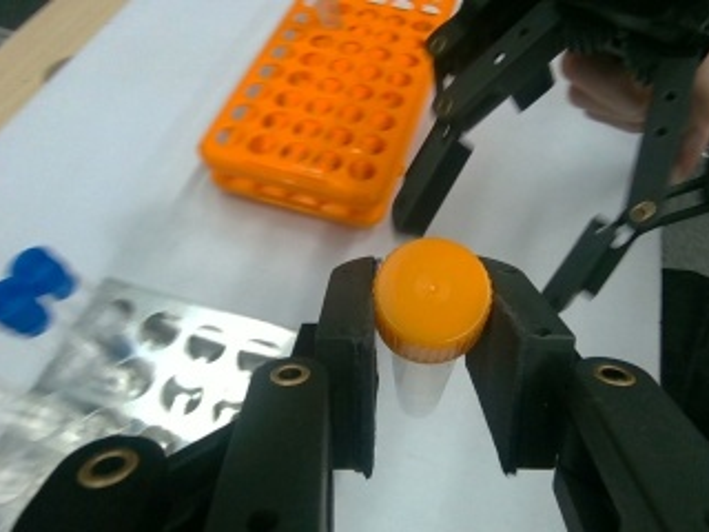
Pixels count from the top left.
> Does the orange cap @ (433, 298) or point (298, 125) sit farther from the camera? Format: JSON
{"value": "point (298, 125)"}
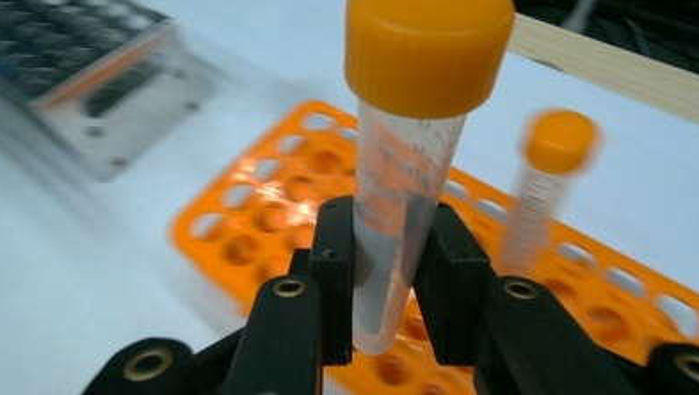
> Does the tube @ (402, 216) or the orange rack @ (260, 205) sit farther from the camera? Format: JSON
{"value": "orange rack"}
